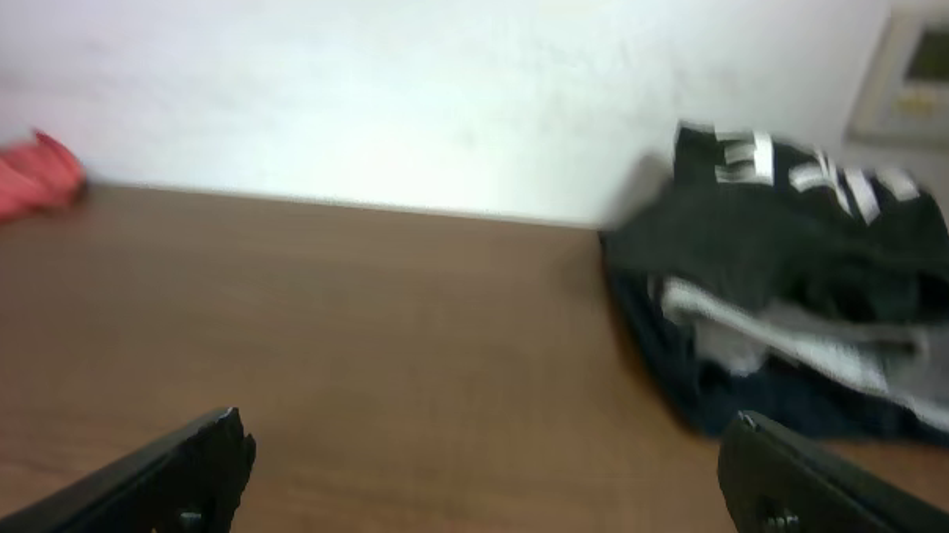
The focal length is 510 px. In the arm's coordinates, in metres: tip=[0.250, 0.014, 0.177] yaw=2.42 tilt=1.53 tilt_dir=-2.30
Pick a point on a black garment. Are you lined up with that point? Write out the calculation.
Black garment: at (765, 236)
Spot straight below the gripper: below the image
Gap right in the image ≈ 0.208 m
Gap up in the image ≈ 0.266 m
Image right, in the arm's axes = (cos(yaw), sin(yaw)) = (cos(2.42), sin(2.42)) = (-0.751, 0.661)
Image up, in the arm's axes = (-sin(yaw), cos(yaw)) = (-0.661, -0.751)
Move = gap right · image right + gap up · image up = 0.208 · (-0.751, 0.661) + 0.266 · (-0.661, -0.751) = (-0.332, -0.062) m
New position = tip + move = (0.250, 0.014) + (-0.332, -0.062) = (-0.082, -0.048) m
Length of the move = √((-0.332)² + (-0.062)²) = 0.338 m
Lined up (within 0.02 m)? 0.338 ≥ 0.02, so no
